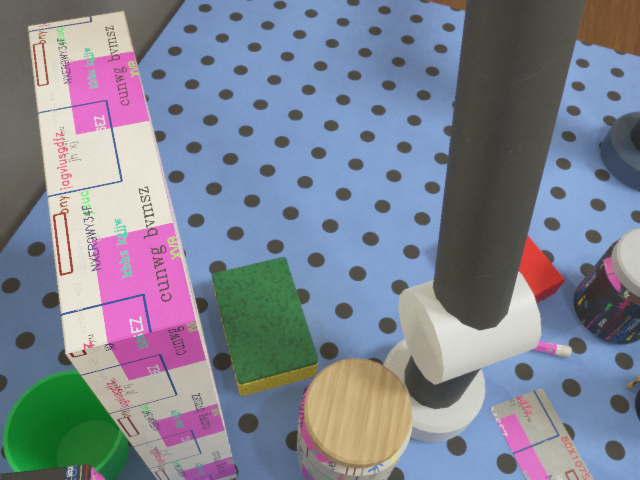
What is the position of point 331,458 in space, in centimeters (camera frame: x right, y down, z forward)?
(0.8, 14.7, 43.8)

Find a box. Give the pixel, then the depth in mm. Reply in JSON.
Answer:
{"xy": [123, 251], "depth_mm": 296}

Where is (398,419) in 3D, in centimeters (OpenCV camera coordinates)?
(5.4, 12.3, 44.7)

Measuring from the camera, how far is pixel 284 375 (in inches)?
21.83

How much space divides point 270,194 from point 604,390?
373 mm

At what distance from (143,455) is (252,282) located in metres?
0.21

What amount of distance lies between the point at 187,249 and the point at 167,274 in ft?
1.18

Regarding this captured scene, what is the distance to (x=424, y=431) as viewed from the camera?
0.53 m

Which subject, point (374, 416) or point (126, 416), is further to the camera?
point (374, 416)

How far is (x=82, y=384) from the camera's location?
0.50 meters

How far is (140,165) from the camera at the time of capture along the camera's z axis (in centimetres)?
32.3

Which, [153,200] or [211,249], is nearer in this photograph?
[153,200]

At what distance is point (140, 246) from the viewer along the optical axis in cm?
29.8

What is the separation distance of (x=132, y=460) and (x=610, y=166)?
0.57 meters

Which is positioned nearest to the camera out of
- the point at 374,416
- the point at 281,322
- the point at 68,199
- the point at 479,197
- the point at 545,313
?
the point at 68,199

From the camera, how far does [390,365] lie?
1.816 feet

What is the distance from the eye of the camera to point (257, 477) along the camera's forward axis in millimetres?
533

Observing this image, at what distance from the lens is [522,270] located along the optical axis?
61.8cm

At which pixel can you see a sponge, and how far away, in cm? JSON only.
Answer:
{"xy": [264, 326], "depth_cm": 56.6}
